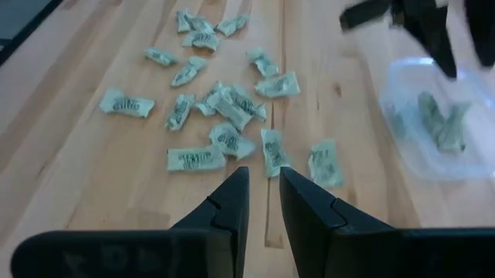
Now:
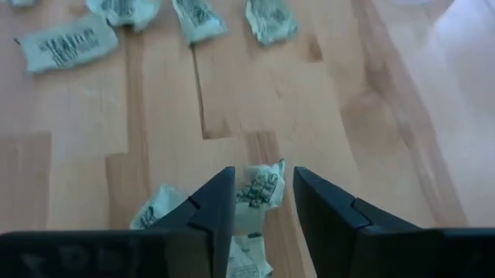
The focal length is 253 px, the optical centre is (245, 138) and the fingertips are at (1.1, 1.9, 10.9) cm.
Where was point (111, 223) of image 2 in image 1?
out of view
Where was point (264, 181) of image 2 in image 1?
out of view
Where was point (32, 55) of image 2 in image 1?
[173, 160]
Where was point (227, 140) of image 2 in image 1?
[280, 251]
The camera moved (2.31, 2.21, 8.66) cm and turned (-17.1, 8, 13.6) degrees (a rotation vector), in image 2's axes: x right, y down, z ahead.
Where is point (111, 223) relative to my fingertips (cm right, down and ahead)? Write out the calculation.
Same point in image 1: out of view, so can't triangulate
Estimated depth ~ 13.3 cm
Right of the camera = (x - centre x) * depth / focal length = (111 - 245) * 13.3 / 253 = -7.0 cm
Down from the camera = (y - centre y) * depth / focal length = (223 - 138) * 13.3 / 253 = 4.5 cm
From the fingertips = (right, down, depth) - fingertips = (-7.0, 4.5, 13.3) - (1.1, 1.9, 10.9) = (-8.1, 2.6, 2.4) cm
If I closed now, would that point be between the fingertips? no
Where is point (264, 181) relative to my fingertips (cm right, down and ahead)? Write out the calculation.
Same point in image 1: out of view, so can't triangulate
Estimated depth ~ 13.5 cm
Right of the camera = (x - centre x) * depth / focal length = (264 - 245) * 13.5 / 253 = 1.0 cm
Down from the camera = (y - centre y) * depth / focal length = (181 - 138) * 13.5 / 253 = 2.3 cm
From the fingertips = (right, down, depth) - fingertips = (1.0, 2.3, 13.5) - (1.1, 1.9, 10.9) = (-0.1, 0.4, 2.6) cm
If I closed now, would that point be between the fingertips? no
